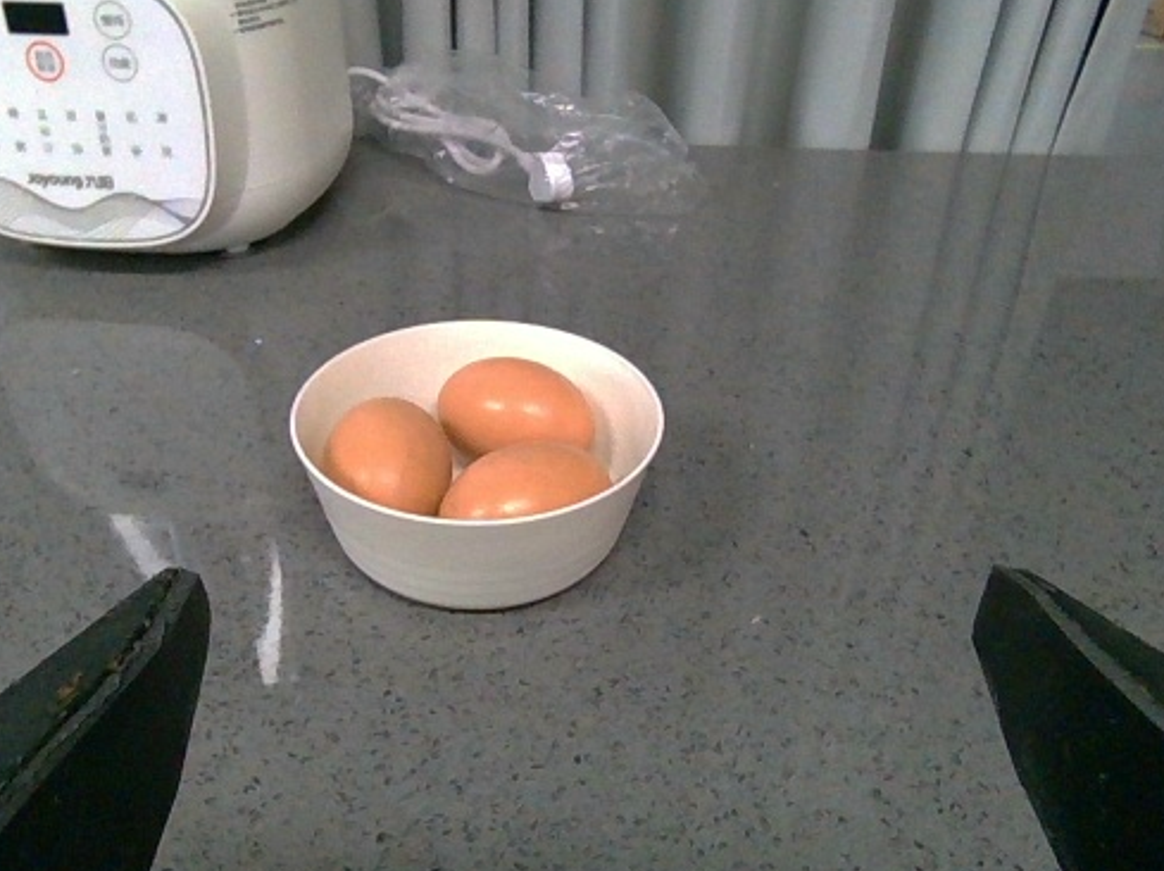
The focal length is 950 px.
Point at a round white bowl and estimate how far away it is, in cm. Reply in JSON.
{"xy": [443, 562], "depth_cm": 27.1}
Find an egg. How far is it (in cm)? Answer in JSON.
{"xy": [386, 455], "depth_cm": 29.1}
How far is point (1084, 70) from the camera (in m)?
0.685
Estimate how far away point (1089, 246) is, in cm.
55.1
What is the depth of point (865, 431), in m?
0.381
